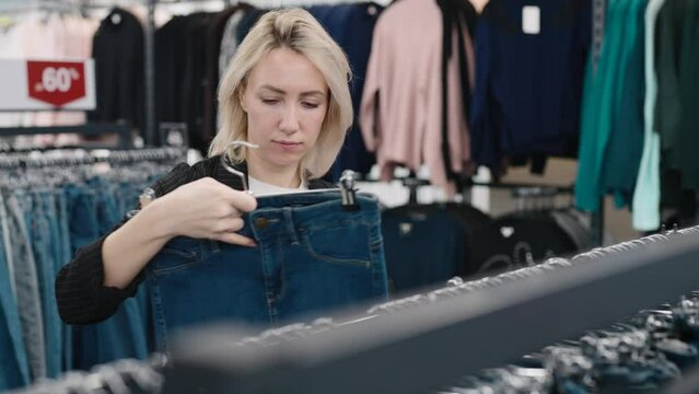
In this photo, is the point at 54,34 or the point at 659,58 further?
the point at 54,34

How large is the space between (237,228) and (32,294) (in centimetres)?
160

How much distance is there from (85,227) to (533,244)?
1799mm

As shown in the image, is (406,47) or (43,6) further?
(43,6)

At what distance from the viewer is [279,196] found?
1.56 meters

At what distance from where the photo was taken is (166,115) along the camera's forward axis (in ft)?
16.3

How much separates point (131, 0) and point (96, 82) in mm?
1591

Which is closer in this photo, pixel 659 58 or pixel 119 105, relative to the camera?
pixel 659 58

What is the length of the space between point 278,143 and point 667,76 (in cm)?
211

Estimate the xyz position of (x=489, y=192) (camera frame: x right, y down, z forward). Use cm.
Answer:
(73, -3, 487)

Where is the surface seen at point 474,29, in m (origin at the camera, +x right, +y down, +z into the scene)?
(0.55, -0.74, 4.13)

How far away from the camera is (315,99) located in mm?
1786

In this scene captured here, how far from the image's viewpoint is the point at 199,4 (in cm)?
630

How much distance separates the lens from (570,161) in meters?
4.62

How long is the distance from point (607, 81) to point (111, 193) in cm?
189

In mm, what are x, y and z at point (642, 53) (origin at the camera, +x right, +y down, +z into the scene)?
(1102, -541, 3518)

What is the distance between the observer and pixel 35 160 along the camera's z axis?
2.99 m

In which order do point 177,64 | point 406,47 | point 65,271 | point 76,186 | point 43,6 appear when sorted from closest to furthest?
point 65,271 → point 76,186 → point 406,47 → point 177,64 → point 43,6

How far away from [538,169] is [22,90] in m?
2.17

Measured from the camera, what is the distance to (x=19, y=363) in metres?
2.71

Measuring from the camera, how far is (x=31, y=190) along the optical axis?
2902 mm

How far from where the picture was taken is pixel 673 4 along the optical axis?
341 centimetres

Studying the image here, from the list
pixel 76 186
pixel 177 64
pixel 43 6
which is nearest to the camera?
pixel 76 186
